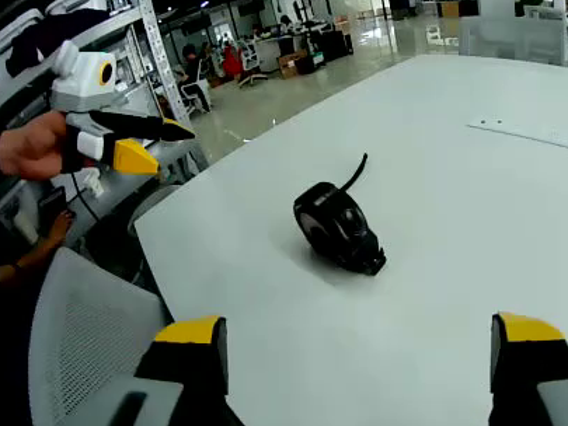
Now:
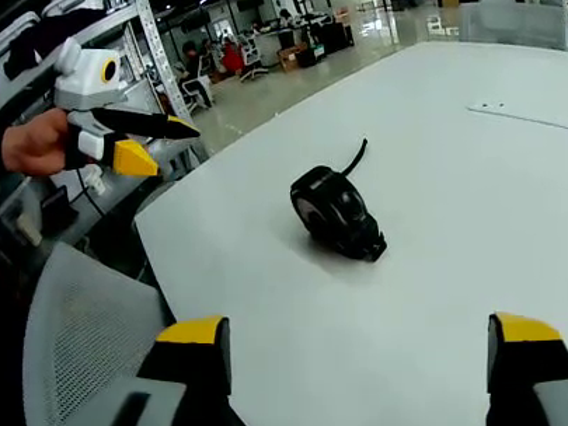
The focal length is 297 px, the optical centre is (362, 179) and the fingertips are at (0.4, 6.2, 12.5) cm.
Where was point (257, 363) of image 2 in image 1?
[258, 369]
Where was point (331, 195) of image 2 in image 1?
[334, 211]
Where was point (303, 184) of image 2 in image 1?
[307, 199]
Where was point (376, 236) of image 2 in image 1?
[376, 251]
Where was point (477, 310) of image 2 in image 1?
[478, 319]
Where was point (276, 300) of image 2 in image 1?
[278, 309]
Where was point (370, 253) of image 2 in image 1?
[371, 267]
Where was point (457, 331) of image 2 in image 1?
[456, 340]
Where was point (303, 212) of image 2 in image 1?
[306, 226]
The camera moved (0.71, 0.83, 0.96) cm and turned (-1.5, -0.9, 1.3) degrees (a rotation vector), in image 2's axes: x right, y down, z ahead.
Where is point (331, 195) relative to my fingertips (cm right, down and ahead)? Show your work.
In image 1: (334, 211)
Lens distortion: small
Without the rotation = (334, 211) rotated by (1.5, 0.9, -1.3) degrees = (339, 204)
Shift in y = 204 - 195 = 9 px, too small to triangulate
Depth ≈ 28.3 cm
Right of the camera = (x - centre x) * depth / focal length = (331 - 362) * 28.3 / 297 = -3.0 cm
Down from the camera = (y - centre y) * depth / focal length = (195 - 179) * 28.3 / 297 = 1.5 cm
From the fingertips = (right, down, depth) - fingertips = (-3.0, 1.5, 28.3) - (0.4, 6.2, 12.5) = (-3.4, -4.7, 15.8) cm
Is that point where the fingertips would close? no
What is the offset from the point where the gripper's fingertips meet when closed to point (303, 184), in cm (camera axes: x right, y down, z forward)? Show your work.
In image 1: (307, 199)
Lens distortion: small
Without the rotation = (307, 199) rotated by (1.5, 0.9, -1.3) degrees = (312, 192)
Shift in x = 312 - 303 = 9 px, too small to triangulate
Depth ≈ 29.5 cm
Right of the camera = (x - centre x) * depth / focal length = (303 - 362) * 29.5 / 297 = -5.9 cm
Down from the camera = (y - centre y) * depth / focal length = (184 - 179) * 29.5 / 297 = 0.5 cm
From the fingertips = (right, down, depth) - fingertips = (-5.9, 0.5, 29.5) - (0.4, 6.2, 12.5) = (-6.3, -5.7, 17.0) cm
Is that point where the fingertips would close? no
